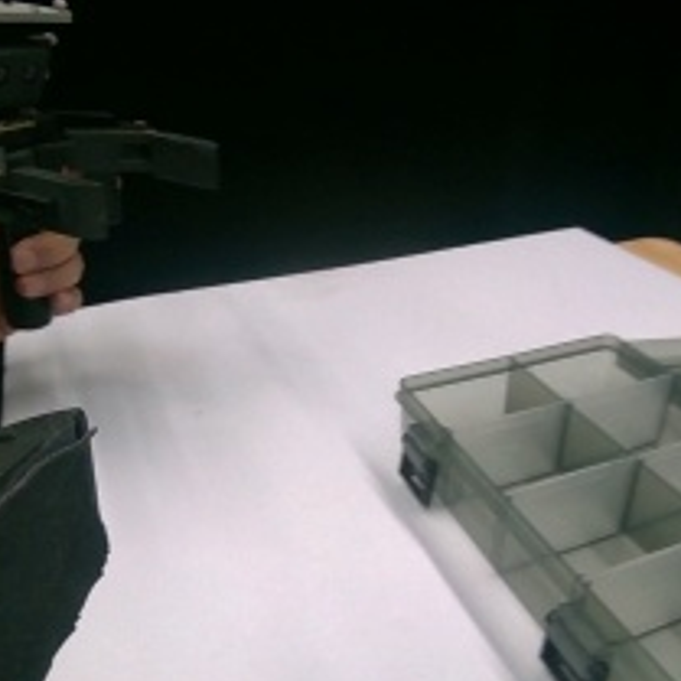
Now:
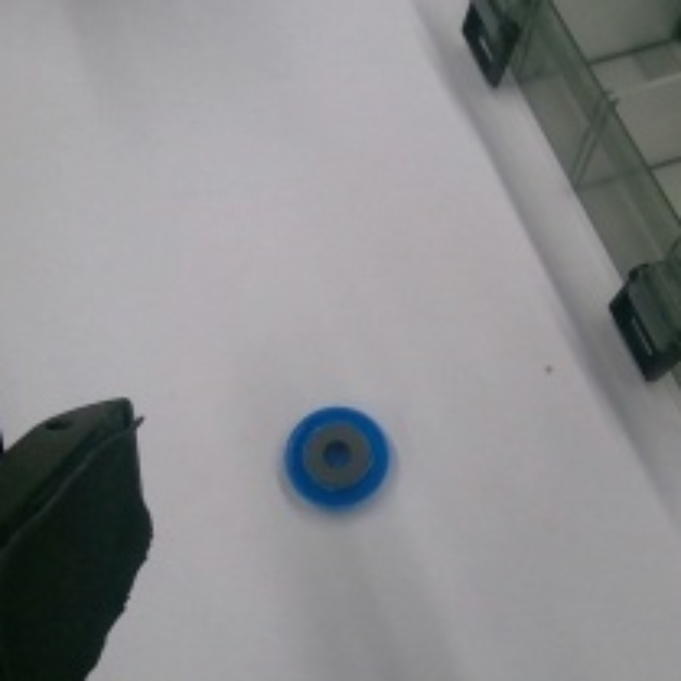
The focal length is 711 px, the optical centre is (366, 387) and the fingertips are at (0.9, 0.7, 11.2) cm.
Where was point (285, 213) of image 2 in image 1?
[260, 601]
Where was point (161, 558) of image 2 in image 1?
out of view
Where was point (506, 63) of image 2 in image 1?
[433, 489]
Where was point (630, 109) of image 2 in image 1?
[524, 503]
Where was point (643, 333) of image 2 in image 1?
[570, 672]
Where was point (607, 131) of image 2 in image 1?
[510, 520]
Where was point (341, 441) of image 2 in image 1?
out of view
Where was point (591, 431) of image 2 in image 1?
out of view
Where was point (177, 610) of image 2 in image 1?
out of view
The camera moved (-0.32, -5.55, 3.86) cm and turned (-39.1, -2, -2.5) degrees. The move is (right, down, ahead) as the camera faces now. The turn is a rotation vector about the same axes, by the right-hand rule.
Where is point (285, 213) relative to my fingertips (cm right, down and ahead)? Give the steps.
Match in image 1: (260, 601)
Lens distortion: small
Without the rotation = (260, 601) rotated by (39.1, 2, 2.5) degrees = (284, 90)
Shift in y = 90 - 213 = -123 px
Pixels from centre = 90 - 387 = -297 px
Depth = (focal length * move down - pixels from centre * move ahead) / shift = (711 * (-5.55) - (-297) * 3.86) / (-123) = (-3946.05 - (-1146.42)) / (-123) = -2799.63 / (-123) = 22.8 cm
Right of the camera = (x - centre x) * depth / focal length = (285 - 366) * 22.8 / 711 = -2.6 cm
Down from the camera = (y - centre y) * depth / focal length = (213 - 387) * 22.8 / 711 = -5.6 cm
Offset = (right, down, depth) - fingertips = (-2.6, -5.6, 22.8) - (0.9, 0.7, 11.2) = (-3.5, -6.3, 11.6) cm
Between the fingers? no
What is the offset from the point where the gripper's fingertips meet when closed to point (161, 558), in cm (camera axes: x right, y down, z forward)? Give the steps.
Match in image 1: out of view, so can't triangulate
Estimated depth ~ 19.5 cm
Right of the camera = (x - centre x) * depth / focal length = (161 - 366) * 19.5 / 711 = -5.6 cm
Down from the camera = (y - centre y) * depth / focal length = (558 - 387) * 19.5 / 711 = 4.7 cm
Offset = (right, down, depth) - fingertips = (-5.6, 4.7, 19.5) - (0.9, 0.7, 11.2) = (-6.5, 4.0, 8.3) cm
Between the fingers? no
